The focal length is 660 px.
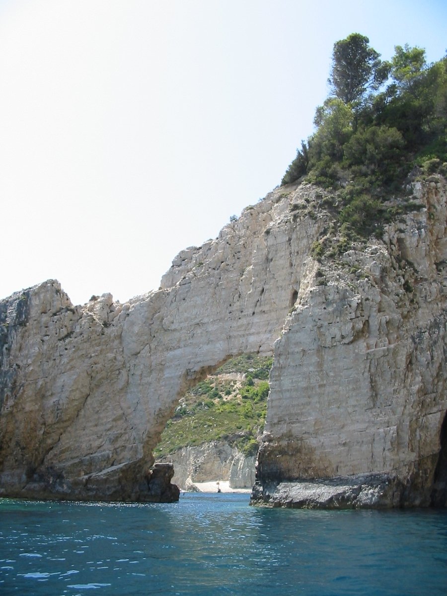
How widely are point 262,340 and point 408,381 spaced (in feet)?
21.6

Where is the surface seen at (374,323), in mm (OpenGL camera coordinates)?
(5072, -844, -22047)

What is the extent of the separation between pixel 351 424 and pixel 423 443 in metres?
2.32

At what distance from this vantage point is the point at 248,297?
27047 mm

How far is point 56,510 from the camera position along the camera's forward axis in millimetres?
22641

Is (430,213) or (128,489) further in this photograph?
(128,489)

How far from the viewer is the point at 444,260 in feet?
78.3

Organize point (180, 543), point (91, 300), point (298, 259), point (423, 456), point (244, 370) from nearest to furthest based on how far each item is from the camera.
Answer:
1. point (180, 543)
2. point (423, 456)
3. point (298, 259)
4. point (91, 300)
5. point (244, 370)

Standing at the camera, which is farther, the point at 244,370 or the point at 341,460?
the point at 244,370

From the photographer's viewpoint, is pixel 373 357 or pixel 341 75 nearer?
pixel 373 357

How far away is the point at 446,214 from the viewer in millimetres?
24438

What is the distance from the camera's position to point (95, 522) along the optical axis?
1841cm

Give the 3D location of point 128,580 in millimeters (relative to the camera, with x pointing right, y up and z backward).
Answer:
(-1444, -4294, -9945)

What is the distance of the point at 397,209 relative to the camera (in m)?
24.5

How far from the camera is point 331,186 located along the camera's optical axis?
2727cm

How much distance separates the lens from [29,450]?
99.6 ft

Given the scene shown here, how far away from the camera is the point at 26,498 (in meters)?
29.2

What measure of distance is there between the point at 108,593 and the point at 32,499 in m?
21.4

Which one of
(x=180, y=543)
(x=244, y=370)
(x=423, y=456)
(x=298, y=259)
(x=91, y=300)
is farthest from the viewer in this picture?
(x=244, y=370)

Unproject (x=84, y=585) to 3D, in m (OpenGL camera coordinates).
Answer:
(-2.03, -4.19, -9.54)

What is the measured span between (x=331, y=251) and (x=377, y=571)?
1514 centimetres

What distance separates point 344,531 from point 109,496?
1634cm

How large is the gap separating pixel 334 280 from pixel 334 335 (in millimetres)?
1991
